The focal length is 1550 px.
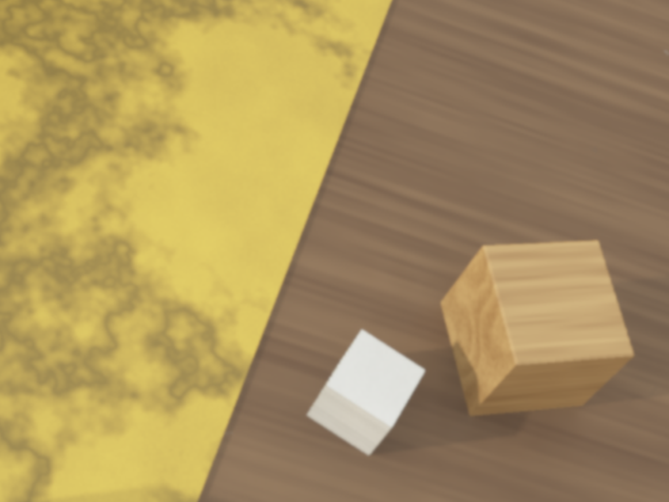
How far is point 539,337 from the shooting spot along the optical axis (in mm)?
434

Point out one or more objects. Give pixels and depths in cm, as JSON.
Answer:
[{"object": "cube", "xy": [365, 392], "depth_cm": 42.9}, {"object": "block", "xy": [535, 327], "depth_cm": 43.5}]

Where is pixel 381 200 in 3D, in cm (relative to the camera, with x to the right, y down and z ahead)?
(1.5, -1.6, 48.7)

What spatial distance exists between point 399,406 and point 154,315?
0.075 metres

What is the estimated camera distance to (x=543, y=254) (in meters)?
0.448

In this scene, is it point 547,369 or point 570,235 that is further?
point 570,235

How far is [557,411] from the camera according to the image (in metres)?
0.468

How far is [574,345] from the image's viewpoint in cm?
43.6

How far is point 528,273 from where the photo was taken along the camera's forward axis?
0.443 metres

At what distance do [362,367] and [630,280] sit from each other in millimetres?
113

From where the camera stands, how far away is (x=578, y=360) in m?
0.435

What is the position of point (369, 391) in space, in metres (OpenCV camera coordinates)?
(0.010, 0.039, 0.429)

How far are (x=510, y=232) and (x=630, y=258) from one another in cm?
4.2

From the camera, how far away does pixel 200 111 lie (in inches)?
19.00

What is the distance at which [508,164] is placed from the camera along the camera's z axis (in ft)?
1.668

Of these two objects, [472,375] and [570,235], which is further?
[570,235]

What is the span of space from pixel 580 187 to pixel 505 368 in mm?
101

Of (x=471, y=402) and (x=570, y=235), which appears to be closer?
(x=471, y=402)
